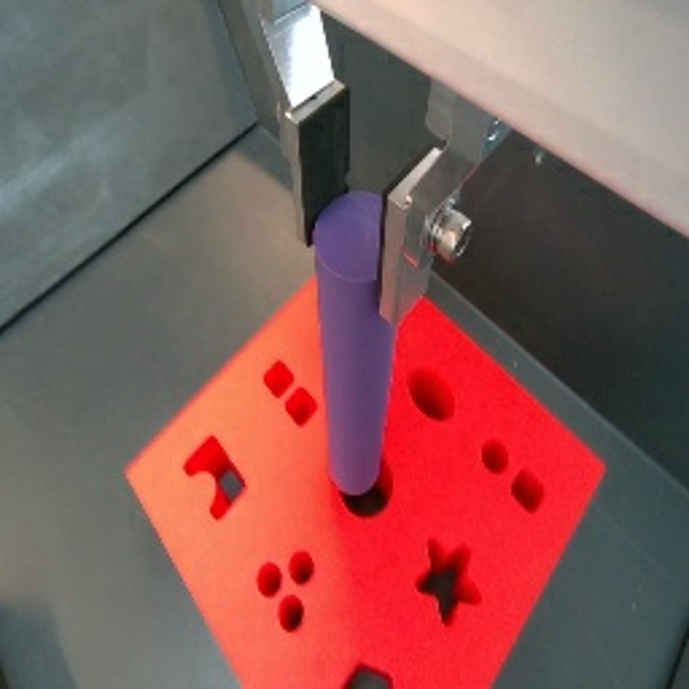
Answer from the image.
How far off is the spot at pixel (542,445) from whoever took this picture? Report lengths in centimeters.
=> 28
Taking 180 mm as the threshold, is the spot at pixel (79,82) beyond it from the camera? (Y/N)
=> Y
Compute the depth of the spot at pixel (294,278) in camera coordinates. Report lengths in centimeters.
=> 41
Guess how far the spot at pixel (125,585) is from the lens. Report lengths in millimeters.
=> 300
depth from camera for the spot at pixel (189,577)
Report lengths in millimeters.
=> 253
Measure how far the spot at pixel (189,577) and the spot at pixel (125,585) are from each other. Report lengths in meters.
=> 0.08
